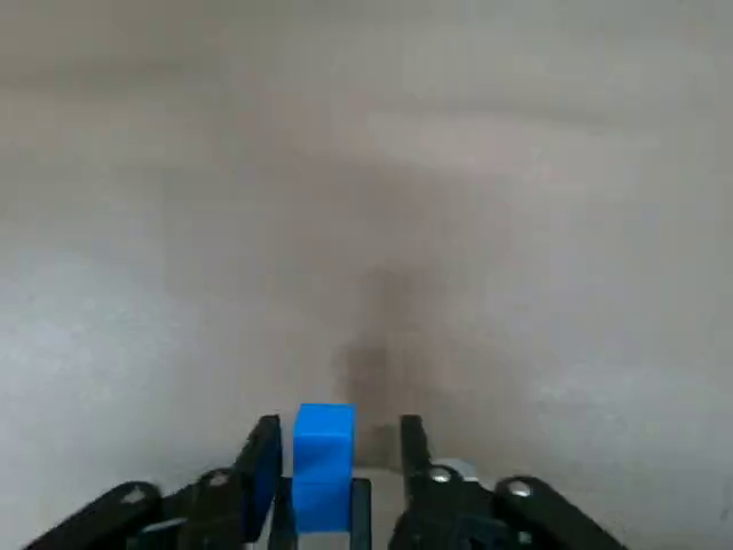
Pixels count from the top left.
I'm about to grab the blue magnetic cube at 324,426. How wide is it? I need it in cm.
Answer: About 1.7 centimeters, judging by the image.
Could you estimate how far the blue magnetic cube at 324,426 is from the camera? I need it in cm.
Answer: 12.6 centimeters or so.
